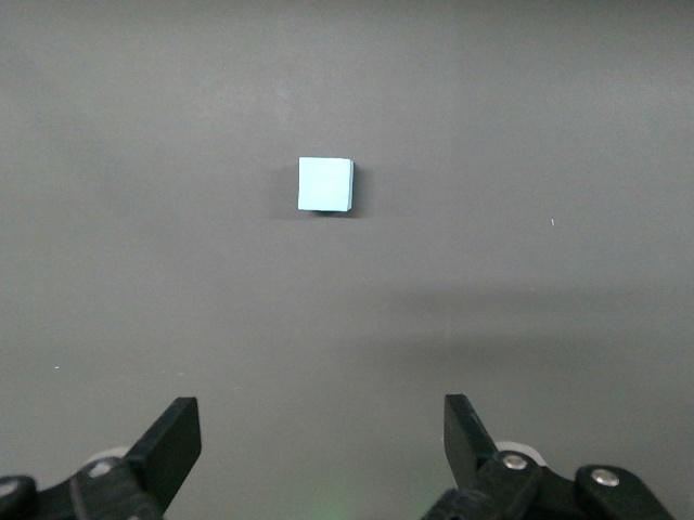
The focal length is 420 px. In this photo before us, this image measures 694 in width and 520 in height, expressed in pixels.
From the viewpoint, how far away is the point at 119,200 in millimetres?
559

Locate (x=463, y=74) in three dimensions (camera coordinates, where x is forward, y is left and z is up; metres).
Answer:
(0.505, -0.137, 0.230)

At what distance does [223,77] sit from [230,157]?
98 millimetres

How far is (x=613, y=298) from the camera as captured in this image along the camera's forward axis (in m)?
0.548

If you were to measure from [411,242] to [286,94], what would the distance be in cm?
24.3

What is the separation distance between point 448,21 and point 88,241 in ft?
1.792

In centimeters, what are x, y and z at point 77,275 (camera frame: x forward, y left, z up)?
(58.2, 38.1, -1.5)

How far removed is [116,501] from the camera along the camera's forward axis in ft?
0.294

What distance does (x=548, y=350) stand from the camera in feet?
1.859

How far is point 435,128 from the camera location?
519 millimetres

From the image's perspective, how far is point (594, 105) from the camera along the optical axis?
0.504 metres

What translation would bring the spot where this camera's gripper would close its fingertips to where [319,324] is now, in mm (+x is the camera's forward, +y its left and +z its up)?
(413, 32, -20)

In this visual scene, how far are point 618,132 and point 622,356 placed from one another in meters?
0.294

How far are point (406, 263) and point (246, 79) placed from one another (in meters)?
0.308

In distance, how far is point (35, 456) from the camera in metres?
0.643

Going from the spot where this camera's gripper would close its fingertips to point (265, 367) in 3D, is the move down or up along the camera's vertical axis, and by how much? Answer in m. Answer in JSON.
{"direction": "down", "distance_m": 0.084}

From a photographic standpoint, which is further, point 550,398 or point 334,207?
point 550,398

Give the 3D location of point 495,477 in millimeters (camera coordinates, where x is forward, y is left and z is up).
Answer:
(100, -35, -51)

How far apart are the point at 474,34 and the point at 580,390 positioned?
1.595ft

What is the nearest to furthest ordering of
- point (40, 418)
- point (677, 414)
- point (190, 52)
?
point (190, 52) → point (677, 414) → point (40, 418)

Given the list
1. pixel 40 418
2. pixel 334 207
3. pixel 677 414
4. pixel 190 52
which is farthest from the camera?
pixel 40 418

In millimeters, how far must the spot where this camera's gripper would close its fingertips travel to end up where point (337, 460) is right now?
507

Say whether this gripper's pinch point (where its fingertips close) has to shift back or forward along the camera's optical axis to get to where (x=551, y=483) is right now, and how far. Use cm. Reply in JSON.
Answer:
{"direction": "back", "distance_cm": 6.1}

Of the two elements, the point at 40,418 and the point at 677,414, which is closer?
the point at 677,414

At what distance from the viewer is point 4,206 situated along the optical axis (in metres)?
0.569

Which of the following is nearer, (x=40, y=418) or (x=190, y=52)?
(x=190, y=52)

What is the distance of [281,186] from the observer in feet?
1.785
